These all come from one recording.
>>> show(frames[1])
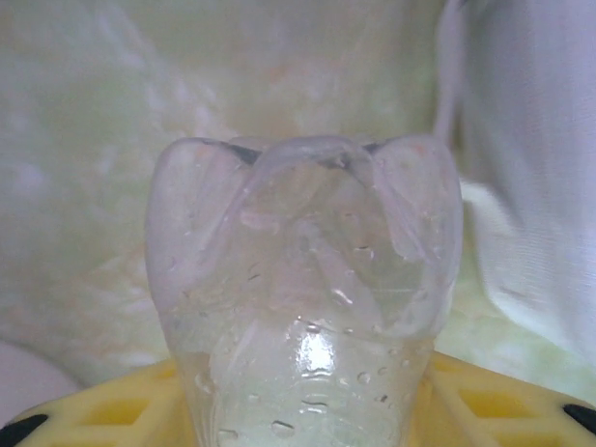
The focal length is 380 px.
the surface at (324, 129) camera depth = 22 cm.
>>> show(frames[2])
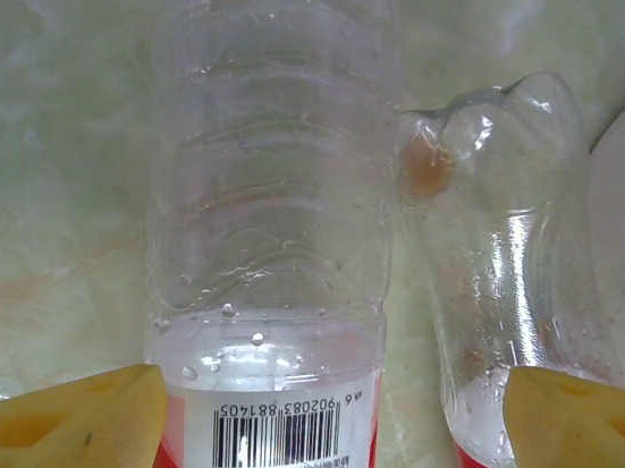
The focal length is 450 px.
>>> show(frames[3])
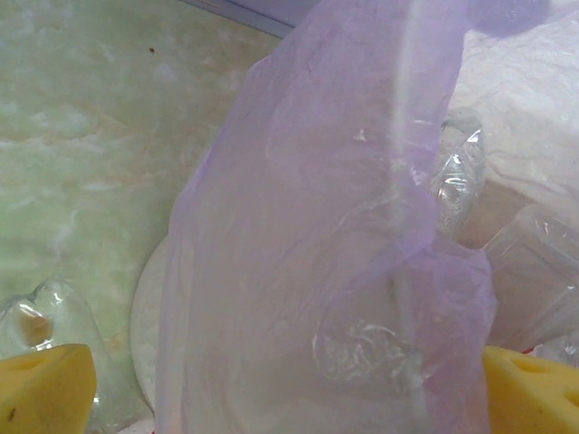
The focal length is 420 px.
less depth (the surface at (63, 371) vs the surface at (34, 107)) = The surface at (63, 371).
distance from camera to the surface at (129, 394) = 30 cm.
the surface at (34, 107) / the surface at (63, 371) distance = 30 cm.
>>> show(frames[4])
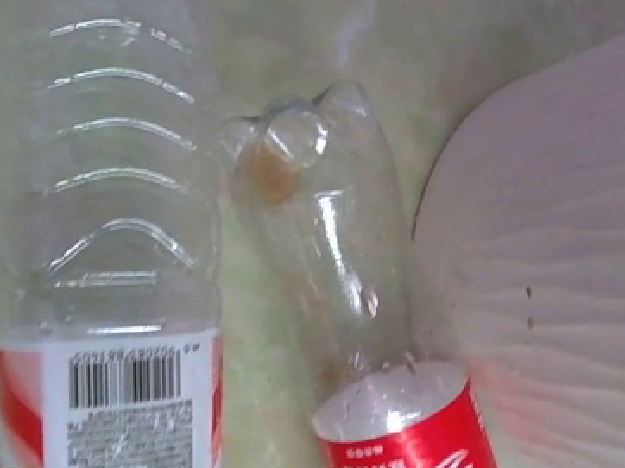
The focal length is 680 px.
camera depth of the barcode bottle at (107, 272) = 18 cm.
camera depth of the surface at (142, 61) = 19 cm.
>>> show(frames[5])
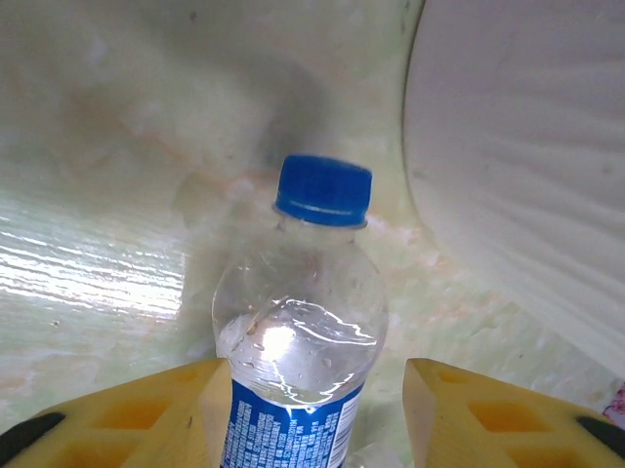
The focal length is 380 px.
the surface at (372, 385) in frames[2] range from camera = 11 cm.
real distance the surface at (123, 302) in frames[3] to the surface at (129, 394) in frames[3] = 7 cm.
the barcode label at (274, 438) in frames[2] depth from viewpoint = 10 cm.
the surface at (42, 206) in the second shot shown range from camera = 14 cm.
